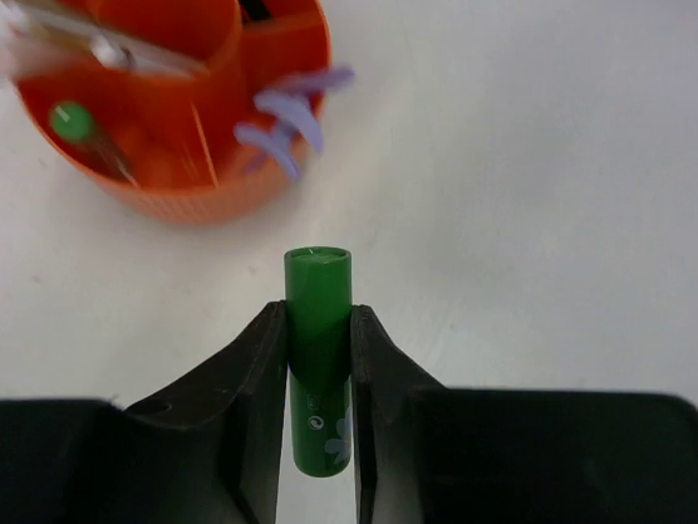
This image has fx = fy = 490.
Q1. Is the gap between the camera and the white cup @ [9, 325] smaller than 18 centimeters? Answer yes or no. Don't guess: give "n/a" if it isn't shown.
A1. n/a

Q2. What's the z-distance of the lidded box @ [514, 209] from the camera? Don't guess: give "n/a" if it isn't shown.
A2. n/a

Q3. What's the camera depth reading for the spot at [443, 111]?
A3. 35.6 centimeters

Q4. What is the depth value of the crowded round orange compartmented cup @ [171, 200]? Don't guess: give "n/a" if it isn't shown.
A4. 22.7 centimeters

